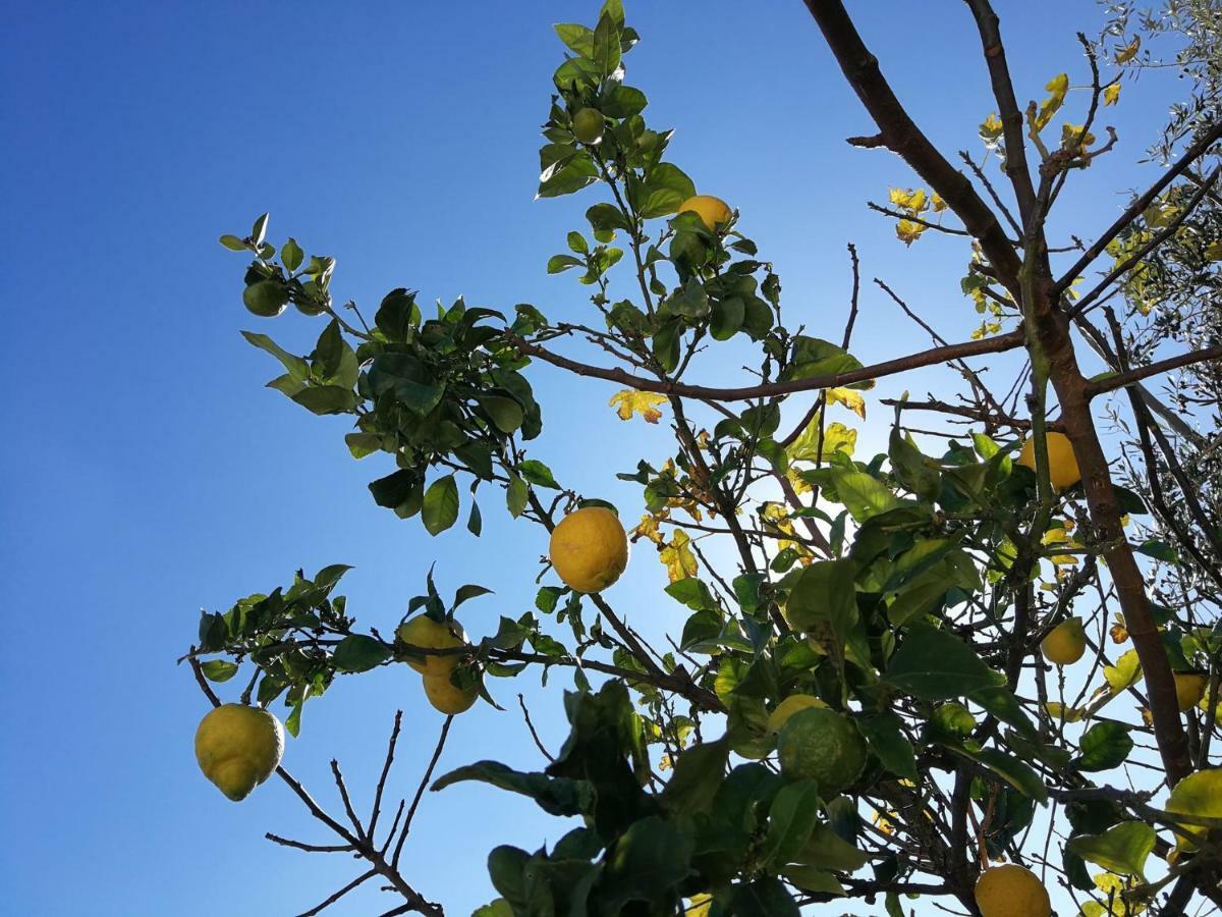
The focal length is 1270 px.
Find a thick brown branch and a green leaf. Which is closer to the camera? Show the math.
Thick brown branch: pixel (777, 387), depth ~ 119.2 cm
Green leaf: pixel (524, 785), depth ~ 86.9 cm
Comparison: 86.9 < 119.2
Answer: green leaf
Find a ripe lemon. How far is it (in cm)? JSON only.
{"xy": [238, 747], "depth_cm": 132.8}
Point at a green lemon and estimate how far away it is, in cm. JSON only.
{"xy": [821, 750], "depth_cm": 90.9}
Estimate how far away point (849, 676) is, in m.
1.009
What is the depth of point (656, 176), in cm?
151.1
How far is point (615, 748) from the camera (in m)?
0.878
